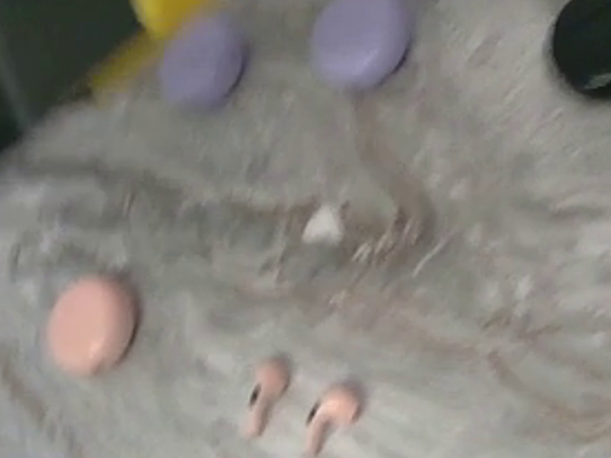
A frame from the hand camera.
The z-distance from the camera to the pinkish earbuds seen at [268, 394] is 370 mm.
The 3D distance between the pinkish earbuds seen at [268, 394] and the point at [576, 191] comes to 153 mm.
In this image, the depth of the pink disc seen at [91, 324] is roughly 438 mm.
